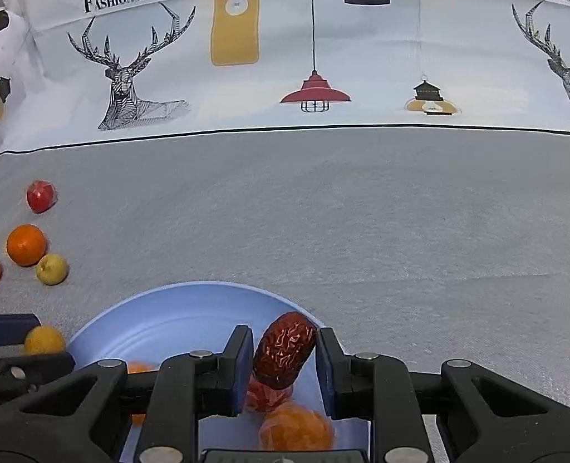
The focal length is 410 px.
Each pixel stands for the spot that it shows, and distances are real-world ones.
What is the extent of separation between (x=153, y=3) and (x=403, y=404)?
0.58 m

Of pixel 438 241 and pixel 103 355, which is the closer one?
pixel 103 355

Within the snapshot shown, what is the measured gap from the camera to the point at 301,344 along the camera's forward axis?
0.460 ft

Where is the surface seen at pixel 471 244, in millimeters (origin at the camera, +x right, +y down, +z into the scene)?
(148, 9, 307)

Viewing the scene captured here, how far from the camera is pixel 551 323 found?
24.6 cm

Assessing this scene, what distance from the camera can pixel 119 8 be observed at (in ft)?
1.61

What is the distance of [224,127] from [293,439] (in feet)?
1.18

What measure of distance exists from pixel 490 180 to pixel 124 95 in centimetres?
46.4

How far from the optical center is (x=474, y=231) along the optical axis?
0.32m

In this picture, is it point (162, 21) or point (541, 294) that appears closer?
point (541, 294)

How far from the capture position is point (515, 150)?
390mm

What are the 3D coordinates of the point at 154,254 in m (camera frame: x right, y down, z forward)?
(-0.107, 0.019, 0.331)

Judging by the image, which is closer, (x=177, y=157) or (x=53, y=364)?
(x=53, y=364)

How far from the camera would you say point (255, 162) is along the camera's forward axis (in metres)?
0.41

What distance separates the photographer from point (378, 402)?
76mm

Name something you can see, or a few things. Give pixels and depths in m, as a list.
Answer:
- grey cloth [456,228]: 0.320 m
- wrinkled red date [284,348]: 0.138 m

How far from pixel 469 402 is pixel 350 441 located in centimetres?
14.5

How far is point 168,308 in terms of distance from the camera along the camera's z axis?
0.894 feet
